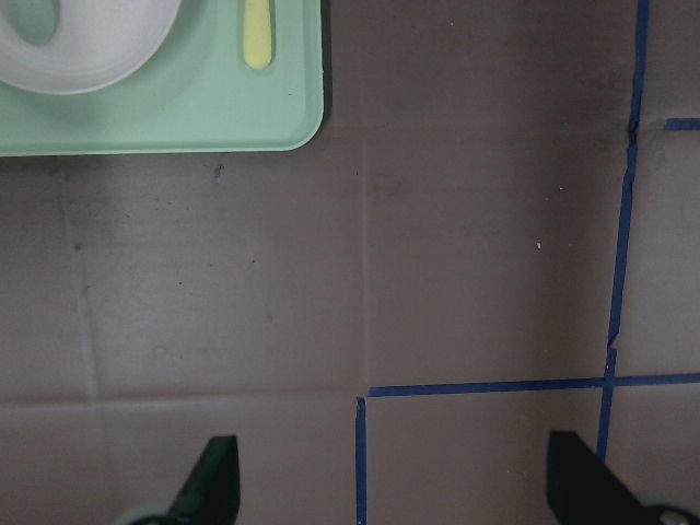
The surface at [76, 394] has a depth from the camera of forty-six centimetres.
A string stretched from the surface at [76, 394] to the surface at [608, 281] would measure forty-nine centimetres.
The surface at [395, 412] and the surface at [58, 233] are thirty-four centimetres apart.
